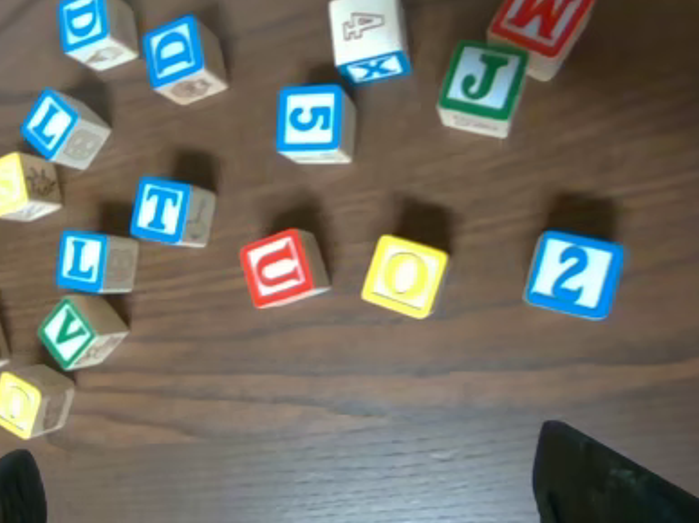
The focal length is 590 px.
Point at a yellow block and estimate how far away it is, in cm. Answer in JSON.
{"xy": [407, 269], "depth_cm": 25.0}
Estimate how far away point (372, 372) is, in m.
0.285
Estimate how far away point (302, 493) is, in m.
0.297
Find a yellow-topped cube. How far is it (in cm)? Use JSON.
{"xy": [17, 177], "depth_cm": 32.7}
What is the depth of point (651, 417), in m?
0.244
